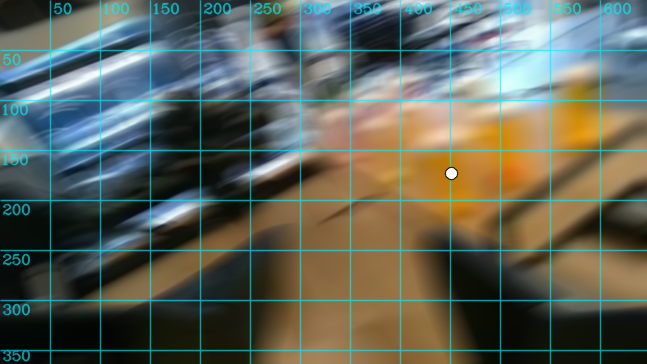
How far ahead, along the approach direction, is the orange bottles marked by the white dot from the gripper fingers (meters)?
Something like 0.110 m.
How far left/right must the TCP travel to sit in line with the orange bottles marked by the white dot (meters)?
0.070 m to the right, roughly.
